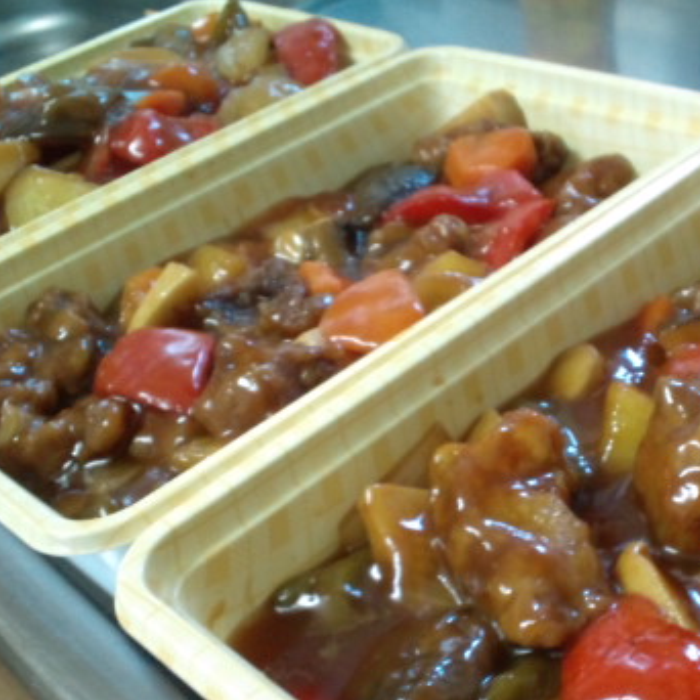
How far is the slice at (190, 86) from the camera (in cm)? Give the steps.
Edges: (157, 71), (217, 102)
Physical size ≈ 2.4 cm
Size in the image = √((217 - 157)² + (102 - 71)²) = 68 px
Focal length ≈ 1060 px
Distance from the camera = focal length × physical size / size in the image = 1060 × 2.4 / 68 = 37.4 cm
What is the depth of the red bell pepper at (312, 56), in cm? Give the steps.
Edges: (280, 65), (342, 35)
Physical size ≈ 2.4 cm
Size in the image = √((342 - 280)² + (65 - 35)²) = 69 px
Distance from the camera = focal length × physical size / size in the image = 1060 × 2.4 / 69 = 36.9 cm
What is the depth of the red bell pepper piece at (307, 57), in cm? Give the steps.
Edges: (278, 64), (341, 33)
Physical size ≈ 2.4 cm
Size in the image = √((341 - 278)² + (64 - 33)²) = 70 px
Distance from the camera = focal length × physical size / size in the image = 1060 × 2.4 / 70 = 36.3 cm
